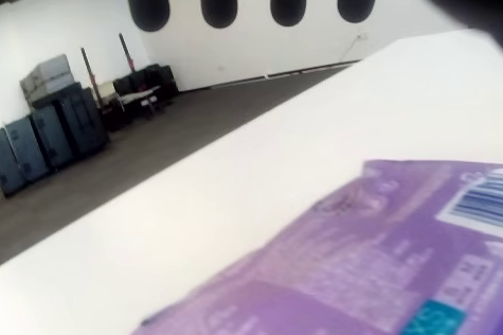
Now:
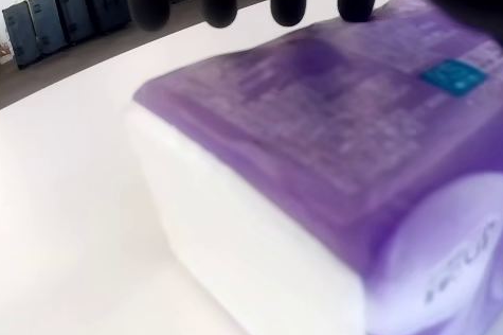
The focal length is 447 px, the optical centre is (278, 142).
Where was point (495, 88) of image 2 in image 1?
[473, 328]
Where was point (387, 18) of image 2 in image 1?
[359, 242]
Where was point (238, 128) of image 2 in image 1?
out of view
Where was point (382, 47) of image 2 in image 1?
[361, 294]
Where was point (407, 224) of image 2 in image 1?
out of view
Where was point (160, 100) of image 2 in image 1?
out of view
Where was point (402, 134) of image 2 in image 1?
out of view
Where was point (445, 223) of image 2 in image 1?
out of view
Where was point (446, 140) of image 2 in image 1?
out of view
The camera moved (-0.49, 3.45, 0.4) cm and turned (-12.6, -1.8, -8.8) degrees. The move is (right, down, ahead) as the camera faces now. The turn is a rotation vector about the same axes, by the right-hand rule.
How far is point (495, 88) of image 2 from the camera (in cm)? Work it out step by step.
In image 1: (473, 328)
Lens distortion: too large to triangulate
Depth ≈ 7.3 cm
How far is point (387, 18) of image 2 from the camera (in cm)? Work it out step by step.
In image 1: (359, 242)
Lens distortion: too large to triangulate
Depth ≈ 10.5 cm
